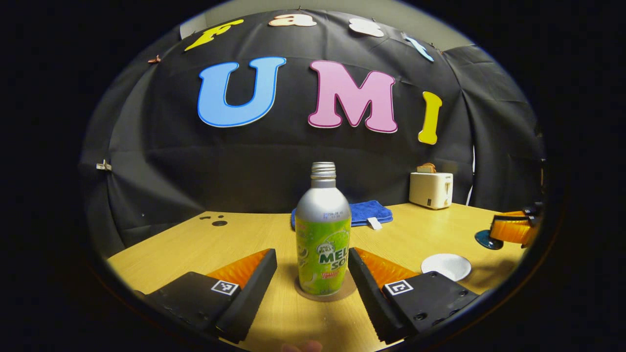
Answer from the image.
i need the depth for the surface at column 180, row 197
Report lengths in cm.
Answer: Approx. 46 centimeters.
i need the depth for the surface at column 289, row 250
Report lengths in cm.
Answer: Approx. 31 centimeters.
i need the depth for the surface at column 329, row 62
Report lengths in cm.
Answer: Approx. 41 centimeters.
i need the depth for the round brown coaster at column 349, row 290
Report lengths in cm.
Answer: Approx. 16 centimeters.
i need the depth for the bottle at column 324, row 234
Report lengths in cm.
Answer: Approx. 15 centimeters.
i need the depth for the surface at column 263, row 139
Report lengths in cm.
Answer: Approx. 46 centimeters.
